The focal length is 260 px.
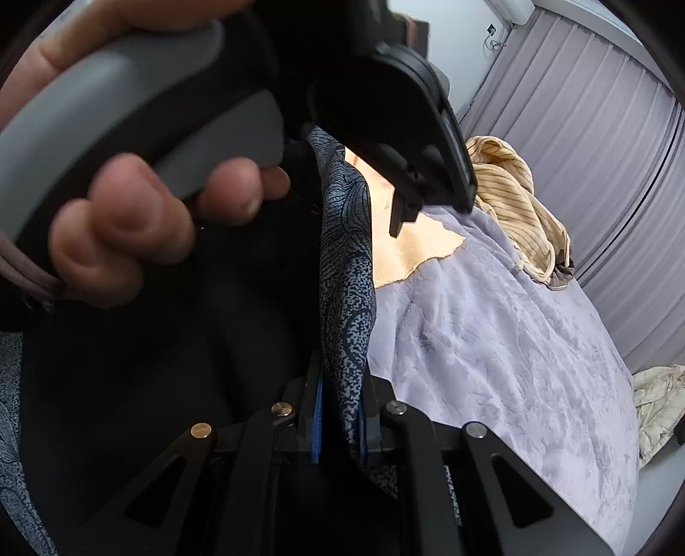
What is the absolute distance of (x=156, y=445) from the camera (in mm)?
90

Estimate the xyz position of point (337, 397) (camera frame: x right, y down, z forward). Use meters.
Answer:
(0.000, 0.041, 0.096)

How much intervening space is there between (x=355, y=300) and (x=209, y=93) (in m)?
0.097

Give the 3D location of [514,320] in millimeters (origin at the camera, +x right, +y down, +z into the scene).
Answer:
(236, 39, 290)

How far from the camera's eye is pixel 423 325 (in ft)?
0.774

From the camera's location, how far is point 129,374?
0.105 metres

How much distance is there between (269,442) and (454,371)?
0.199 meters

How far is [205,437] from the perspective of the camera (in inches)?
2.50

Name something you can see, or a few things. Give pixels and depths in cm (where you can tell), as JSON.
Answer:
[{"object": "crumpled pale cloth", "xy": [654, 401]}, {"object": "cream striped garment", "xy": [513, 205], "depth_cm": 56.2}]

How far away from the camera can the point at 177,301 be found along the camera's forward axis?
0.146 meters

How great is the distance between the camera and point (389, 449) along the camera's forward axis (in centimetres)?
6.5

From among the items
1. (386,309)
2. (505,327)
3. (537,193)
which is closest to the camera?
(386,309)

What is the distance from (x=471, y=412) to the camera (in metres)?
0.192

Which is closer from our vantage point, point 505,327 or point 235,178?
point 235,178

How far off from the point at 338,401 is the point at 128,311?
0.448 feet

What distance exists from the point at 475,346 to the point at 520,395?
0.272 ft

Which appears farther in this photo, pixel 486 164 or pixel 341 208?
pixel 486 164

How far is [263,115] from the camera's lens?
75mm
